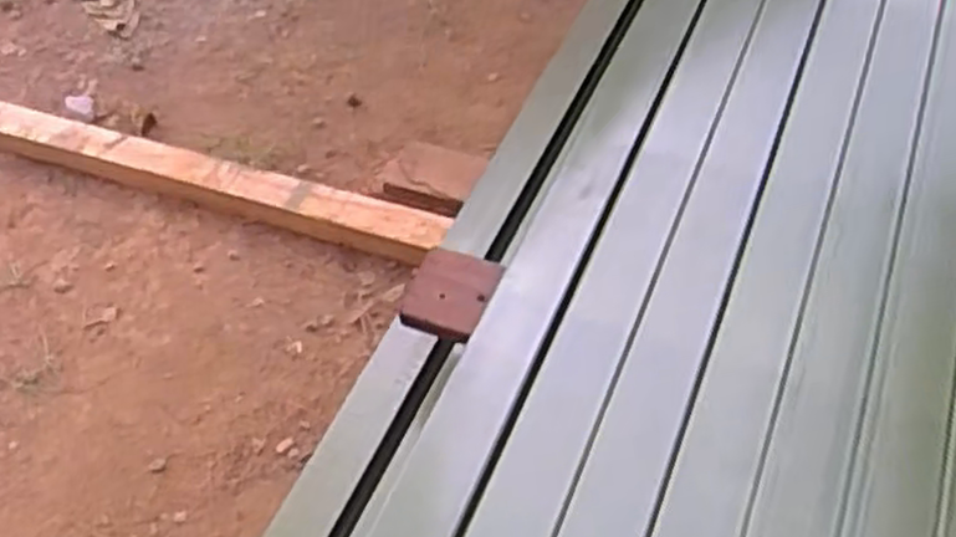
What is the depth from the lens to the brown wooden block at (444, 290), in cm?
84.7
